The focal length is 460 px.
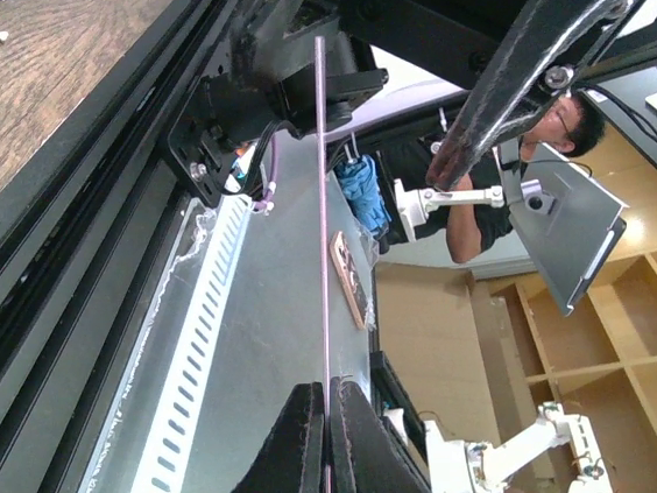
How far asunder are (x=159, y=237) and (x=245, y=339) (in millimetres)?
119

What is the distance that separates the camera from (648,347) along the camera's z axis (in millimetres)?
3064

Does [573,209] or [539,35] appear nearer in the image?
[539,35]

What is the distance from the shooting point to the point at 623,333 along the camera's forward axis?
10.424 feet

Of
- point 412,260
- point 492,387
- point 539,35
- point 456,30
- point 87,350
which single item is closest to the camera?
point 539,35

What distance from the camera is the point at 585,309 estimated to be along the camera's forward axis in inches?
132.15

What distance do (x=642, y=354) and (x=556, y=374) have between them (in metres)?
0.568

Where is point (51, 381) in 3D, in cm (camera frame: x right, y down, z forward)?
(-12.6, 6.1, 20.4)

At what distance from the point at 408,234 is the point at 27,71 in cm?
128.2

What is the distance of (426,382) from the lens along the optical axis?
3.067m

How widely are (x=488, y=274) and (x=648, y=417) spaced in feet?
4.412

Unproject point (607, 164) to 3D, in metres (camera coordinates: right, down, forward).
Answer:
(2.233, -0.653, 3.636)

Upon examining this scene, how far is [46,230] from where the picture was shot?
229 mm

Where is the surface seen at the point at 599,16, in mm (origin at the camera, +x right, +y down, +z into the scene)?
(57, -48, 95)

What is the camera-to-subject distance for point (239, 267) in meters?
0.398

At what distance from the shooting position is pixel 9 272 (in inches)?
8.09

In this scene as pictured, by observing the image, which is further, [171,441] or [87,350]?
[171,441]

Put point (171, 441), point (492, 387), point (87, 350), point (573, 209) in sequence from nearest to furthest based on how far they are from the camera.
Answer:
point (87, 350) → point (171, 441) → point (573, 209) → point (492, 387)

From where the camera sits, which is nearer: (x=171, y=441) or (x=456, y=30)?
(x=456, y=30)

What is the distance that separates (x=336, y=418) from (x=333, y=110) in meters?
0.308

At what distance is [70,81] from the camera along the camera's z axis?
26.4 cm

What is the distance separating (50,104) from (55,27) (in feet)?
0.177

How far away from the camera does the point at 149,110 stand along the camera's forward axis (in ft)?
1.104
